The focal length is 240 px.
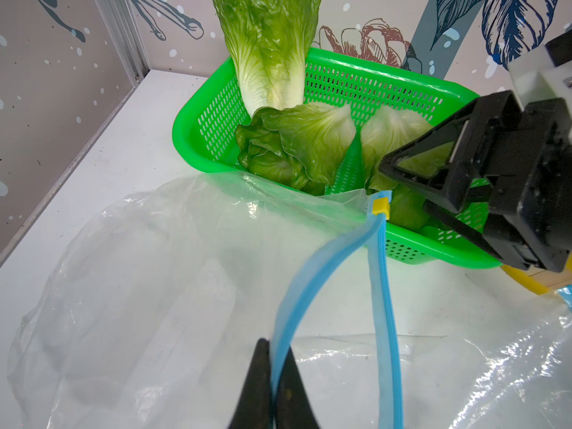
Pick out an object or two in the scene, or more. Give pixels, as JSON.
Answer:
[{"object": "bag", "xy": [150, 278]}]

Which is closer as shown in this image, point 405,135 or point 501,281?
point 405,135

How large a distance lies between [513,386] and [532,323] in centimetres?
7.8

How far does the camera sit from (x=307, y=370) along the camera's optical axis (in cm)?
25.1

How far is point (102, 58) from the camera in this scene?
43.1 cm

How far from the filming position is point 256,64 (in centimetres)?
31.5

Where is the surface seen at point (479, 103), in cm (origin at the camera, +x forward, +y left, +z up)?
(15.5, -11.8, 6.4)

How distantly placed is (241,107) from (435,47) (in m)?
0.37

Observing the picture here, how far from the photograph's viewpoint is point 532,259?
0.584 feet

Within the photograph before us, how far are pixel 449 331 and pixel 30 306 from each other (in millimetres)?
469

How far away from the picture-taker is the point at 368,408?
0.793ft

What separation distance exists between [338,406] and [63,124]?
55.0 centimetres

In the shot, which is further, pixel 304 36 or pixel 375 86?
pixel 375 86

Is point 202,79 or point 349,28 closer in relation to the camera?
point 349,28

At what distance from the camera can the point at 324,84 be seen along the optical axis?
0.40 metres

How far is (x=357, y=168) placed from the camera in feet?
1.28

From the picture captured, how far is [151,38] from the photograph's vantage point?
1.571ft

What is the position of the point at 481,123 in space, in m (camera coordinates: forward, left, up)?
(0.150, -0.114, 0.050)
